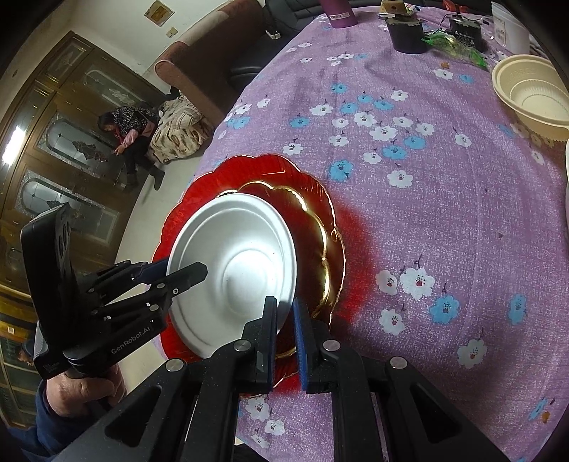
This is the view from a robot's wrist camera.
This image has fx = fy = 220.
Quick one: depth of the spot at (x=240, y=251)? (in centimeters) Approx. 19.2 cm
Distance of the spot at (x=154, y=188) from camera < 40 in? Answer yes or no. No
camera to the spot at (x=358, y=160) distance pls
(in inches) Approx. 7.1 in
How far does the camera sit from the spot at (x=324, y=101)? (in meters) Approx. 0.224 m
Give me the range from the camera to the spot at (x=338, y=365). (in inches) Approx. 2.7 in
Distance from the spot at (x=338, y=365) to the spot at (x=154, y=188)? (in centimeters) Approx. 270.8 cm
